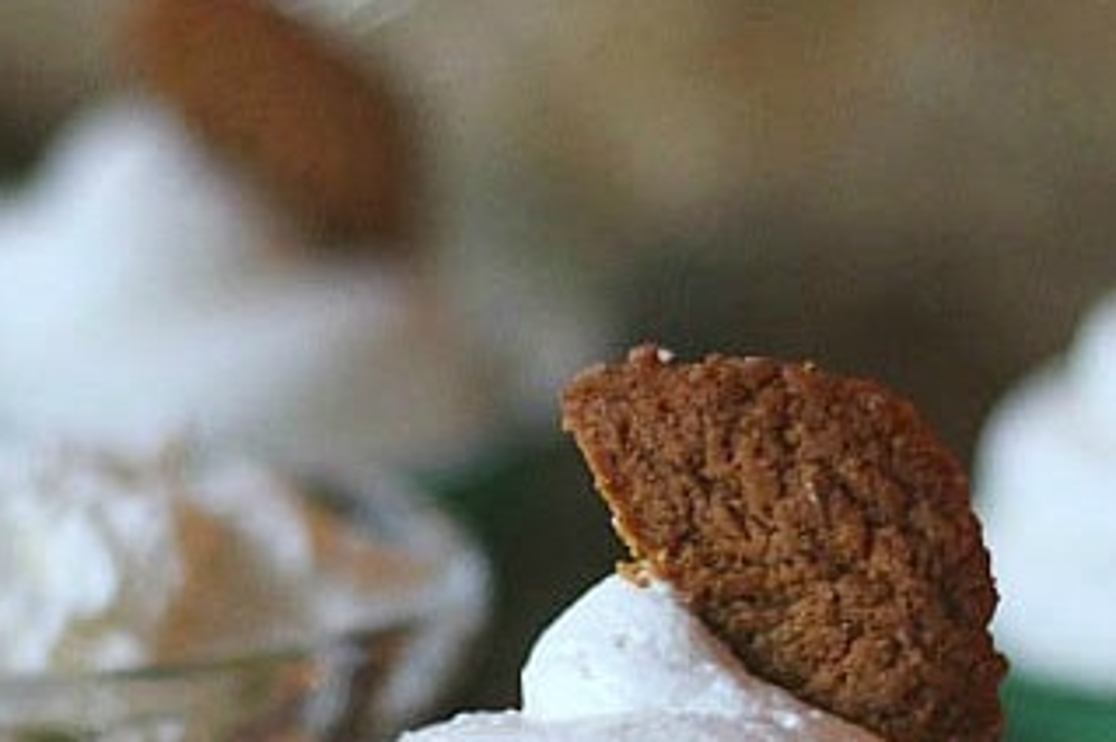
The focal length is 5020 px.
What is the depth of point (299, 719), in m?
0.45
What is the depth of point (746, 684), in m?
0.36
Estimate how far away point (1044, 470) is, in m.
0.51
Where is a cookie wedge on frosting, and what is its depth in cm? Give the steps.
Location: (806, 537)
Endpoints: (603, 365), (1002, 715)
Span in pixels = √((1002 - 603)² + (715 - 365)²) = 531 px
Actual span ≈ 3.9 cm
Depth = focal length · actual span / span in pixels = 5020 · 3.9 / 531 = 36.9 cm
